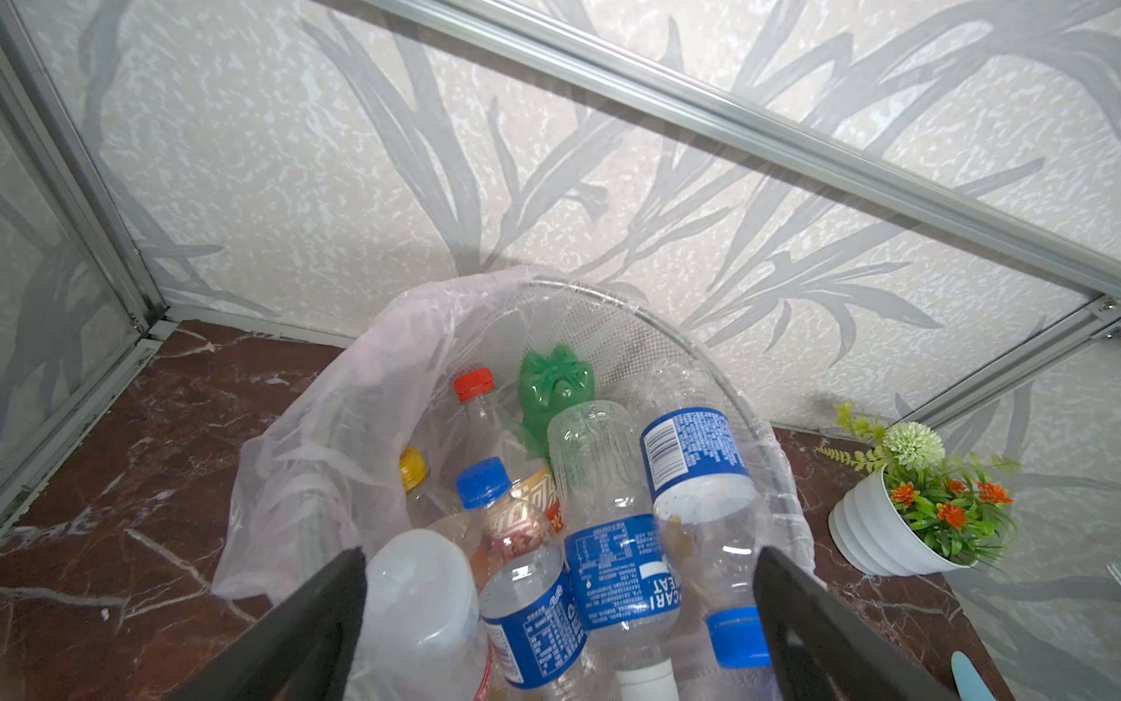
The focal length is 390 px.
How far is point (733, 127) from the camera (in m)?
0.349
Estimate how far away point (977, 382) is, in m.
0.631
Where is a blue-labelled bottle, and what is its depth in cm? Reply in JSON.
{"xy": [625, 585], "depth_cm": 21.2}
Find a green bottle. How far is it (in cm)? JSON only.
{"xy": [554, 381], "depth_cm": 29.5}
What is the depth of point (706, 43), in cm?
33.3
